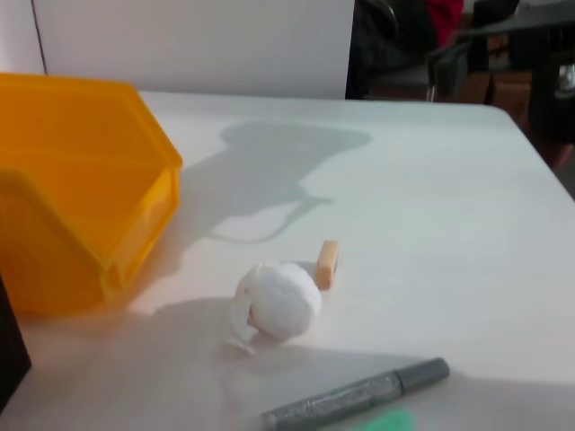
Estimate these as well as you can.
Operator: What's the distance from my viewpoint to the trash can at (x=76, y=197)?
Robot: Close to 0.424 m.
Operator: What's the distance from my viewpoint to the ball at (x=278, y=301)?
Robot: Close to 0.320 m.
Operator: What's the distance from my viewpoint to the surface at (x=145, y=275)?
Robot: Close to 0.388 m.
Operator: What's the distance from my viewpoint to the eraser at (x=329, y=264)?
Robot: Close to 0.370 m.
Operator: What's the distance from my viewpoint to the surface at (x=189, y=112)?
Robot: Close to 0.637 m.
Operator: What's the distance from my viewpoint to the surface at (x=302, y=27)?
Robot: Close to 0.666 m.
